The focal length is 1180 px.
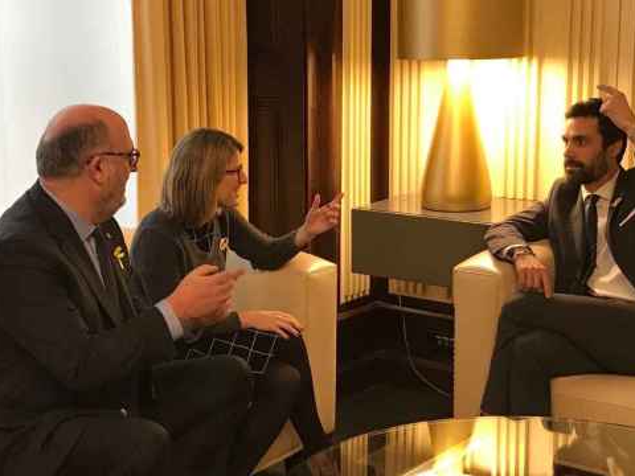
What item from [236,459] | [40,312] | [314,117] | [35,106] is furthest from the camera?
[314,117]

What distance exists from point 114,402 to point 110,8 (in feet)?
5.76

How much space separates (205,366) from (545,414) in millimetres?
1022

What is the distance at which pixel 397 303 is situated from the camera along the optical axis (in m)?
5.04

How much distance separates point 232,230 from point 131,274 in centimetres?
73

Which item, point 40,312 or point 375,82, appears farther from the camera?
point 375,82

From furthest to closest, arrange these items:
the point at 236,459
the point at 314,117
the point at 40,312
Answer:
the point at 314,117 → the point at 236,459 → the point at 40,312

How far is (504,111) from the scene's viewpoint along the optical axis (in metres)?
4.60

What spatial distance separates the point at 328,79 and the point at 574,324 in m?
1.53

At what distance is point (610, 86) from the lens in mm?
3943

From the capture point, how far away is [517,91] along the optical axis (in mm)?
4546

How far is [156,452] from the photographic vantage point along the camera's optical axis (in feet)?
8.69

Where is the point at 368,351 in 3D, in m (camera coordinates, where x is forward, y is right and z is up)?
(4.99, 0.22, -0.48)

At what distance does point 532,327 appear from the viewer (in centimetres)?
353

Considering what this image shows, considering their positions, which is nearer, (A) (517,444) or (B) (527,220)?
(A) (517,444)

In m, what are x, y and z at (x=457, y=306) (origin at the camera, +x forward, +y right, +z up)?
(3.67, 0.43, -0.21)

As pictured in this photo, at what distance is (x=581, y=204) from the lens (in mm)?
3769

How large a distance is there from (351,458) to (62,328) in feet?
2.35

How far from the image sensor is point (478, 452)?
8.95ft

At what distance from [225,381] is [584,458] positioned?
37.3 inches

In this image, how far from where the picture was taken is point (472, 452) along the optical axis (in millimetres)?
2726

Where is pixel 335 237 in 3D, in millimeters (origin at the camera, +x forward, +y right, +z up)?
(4703, 71, 3)

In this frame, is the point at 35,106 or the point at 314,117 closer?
the point at 35,106
